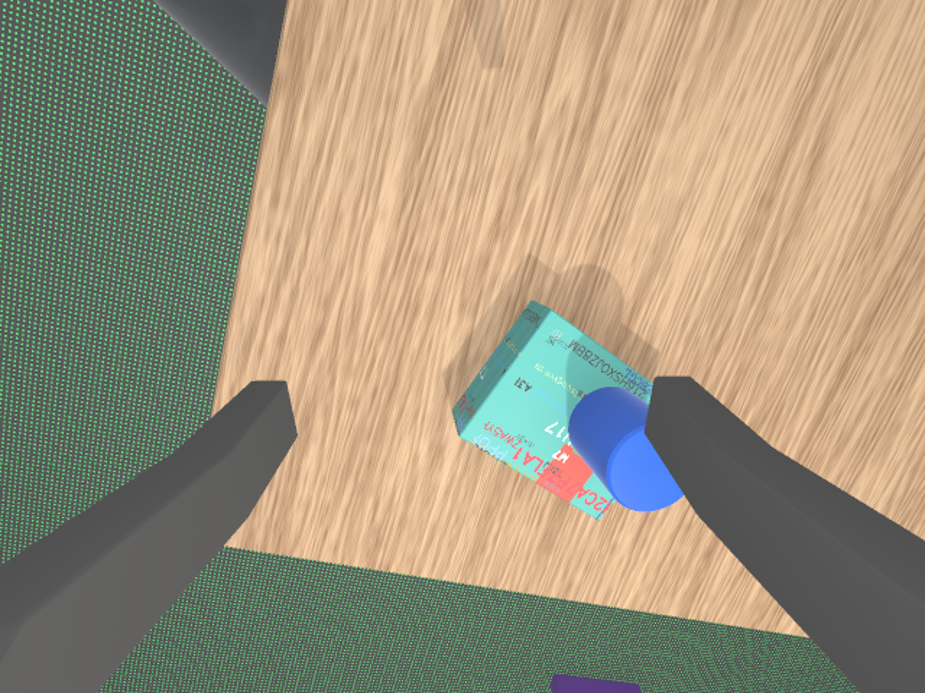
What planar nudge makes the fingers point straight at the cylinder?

Move the gripper 0.071 m to the right and 0.062 m down.

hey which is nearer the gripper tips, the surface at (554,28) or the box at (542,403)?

closer: the box

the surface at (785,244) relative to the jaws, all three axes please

0.210 m to the right, 0.008 m up and 0.191 m forward, relative to the hand.

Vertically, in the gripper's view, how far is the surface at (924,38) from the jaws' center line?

Should be 0.127 m up.

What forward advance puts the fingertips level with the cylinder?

0.064 m or so.

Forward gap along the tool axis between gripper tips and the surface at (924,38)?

Looks like 0.221 m.

